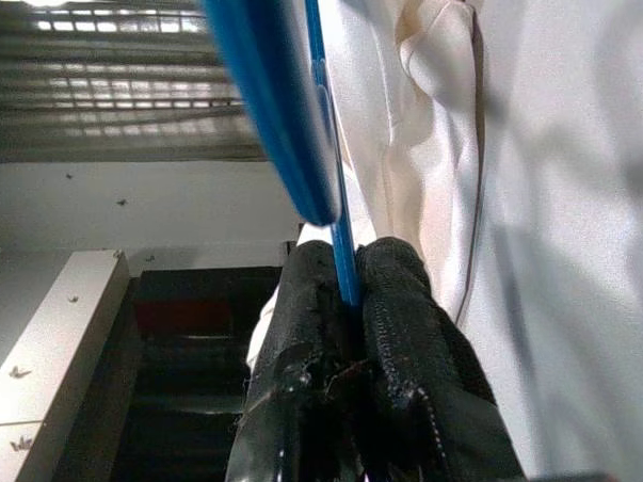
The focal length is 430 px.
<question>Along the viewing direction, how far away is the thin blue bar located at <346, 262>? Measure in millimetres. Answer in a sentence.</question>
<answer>Relative to the camera, the thin blue bar located at <346, 262> sits at a depth of 72mm.</answer>
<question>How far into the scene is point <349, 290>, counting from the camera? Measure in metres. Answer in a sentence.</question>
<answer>Point <349, 290> sits 0.073m from the camera.</answer>
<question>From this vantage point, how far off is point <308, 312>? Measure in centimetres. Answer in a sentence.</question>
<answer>In this image, the depth of point <308, 312> is roughly 6.9cm.</answer>
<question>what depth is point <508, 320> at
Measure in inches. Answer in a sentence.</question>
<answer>Point <508, 320> has a depth from the camera of 5.5in.</answer>
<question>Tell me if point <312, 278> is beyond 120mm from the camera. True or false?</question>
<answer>false</answer>
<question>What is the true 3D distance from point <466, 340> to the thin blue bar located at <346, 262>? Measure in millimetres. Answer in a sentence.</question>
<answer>Measured in 3D, the distance from point <466, 340> to the thin blue bar located at <346, 262> is 23mm.</answer>
